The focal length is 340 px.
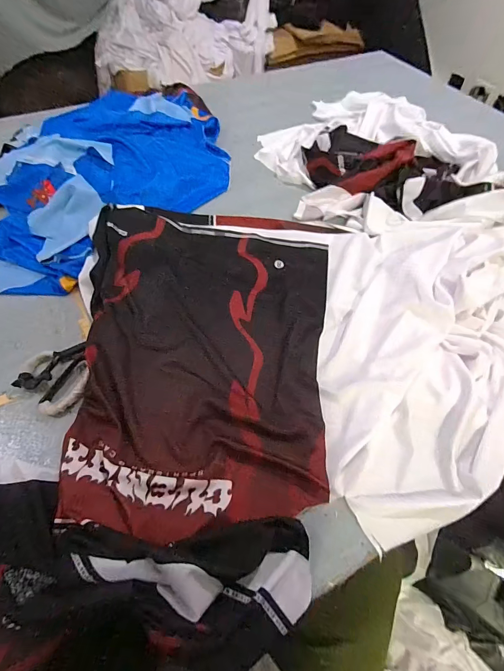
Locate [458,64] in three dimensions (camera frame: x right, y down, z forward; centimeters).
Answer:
(106.1, -140.2, 178.0)

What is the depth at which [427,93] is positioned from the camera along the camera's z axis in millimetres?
1116

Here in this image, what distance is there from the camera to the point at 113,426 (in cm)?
43.7

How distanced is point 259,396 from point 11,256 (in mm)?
516

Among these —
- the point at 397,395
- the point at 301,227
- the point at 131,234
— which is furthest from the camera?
the point at 301,227

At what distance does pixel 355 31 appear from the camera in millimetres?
1701

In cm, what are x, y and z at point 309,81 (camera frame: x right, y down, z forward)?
(18.8, -85.8, 113.6)

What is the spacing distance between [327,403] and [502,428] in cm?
22.3

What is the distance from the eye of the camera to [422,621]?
31.56 inches

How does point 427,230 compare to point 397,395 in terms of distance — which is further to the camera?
point 427,230

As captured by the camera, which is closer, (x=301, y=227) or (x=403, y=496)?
(x=403, y=496)

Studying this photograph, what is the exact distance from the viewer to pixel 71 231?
62.0 cm

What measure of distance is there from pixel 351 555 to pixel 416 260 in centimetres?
44.9

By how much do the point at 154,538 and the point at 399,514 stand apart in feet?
0.932

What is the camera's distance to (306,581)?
368 mm

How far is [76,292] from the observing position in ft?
1.833

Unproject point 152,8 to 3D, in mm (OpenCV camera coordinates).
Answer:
(-457, -1488, 1487)

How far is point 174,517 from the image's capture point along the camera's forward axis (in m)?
0.391

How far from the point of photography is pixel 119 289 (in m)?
0.541

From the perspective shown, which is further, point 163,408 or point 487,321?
point 487,321

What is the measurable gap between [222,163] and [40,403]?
648mm

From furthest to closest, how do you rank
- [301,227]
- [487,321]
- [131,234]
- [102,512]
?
[301,227] > [131,234] > [487,321] > [102,512]

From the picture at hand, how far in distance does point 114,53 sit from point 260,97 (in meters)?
0.980
